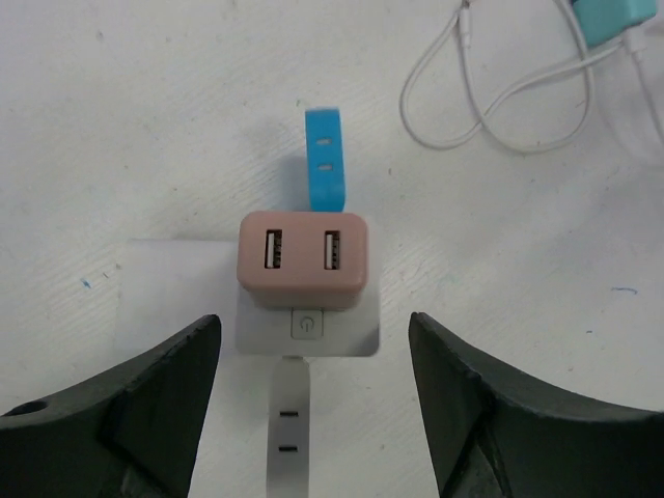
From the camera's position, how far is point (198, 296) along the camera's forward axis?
0.758ft

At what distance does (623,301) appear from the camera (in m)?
0.305

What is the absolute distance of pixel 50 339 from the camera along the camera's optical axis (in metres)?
0.213

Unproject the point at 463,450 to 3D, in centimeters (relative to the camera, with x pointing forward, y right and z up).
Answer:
(9.0, 2.8, -4.4)

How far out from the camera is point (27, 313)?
0.210m

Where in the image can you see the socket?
(306,330)

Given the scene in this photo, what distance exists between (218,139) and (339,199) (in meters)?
0.100

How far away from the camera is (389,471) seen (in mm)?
260

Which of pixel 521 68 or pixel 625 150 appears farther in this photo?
pixel 625 150

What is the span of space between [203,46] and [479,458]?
243mm

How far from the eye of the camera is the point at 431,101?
265mm

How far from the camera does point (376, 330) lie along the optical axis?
0.549 feet

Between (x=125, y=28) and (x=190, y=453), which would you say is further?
(x=125, y=28)

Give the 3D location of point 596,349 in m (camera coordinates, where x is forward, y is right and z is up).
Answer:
(0.299, 0.192, -0.072)

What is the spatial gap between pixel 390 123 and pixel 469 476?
0.707 ft

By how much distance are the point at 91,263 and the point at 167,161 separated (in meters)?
0.069

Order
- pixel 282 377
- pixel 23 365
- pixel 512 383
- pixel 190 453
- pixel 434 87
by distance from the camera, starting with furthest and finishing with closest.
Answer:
pixel 434 87
pixel 23 365
pixel 282 377
pixel 190 453
pixel 512 383

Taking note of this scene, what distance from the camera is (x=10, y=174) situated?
8.18 inches
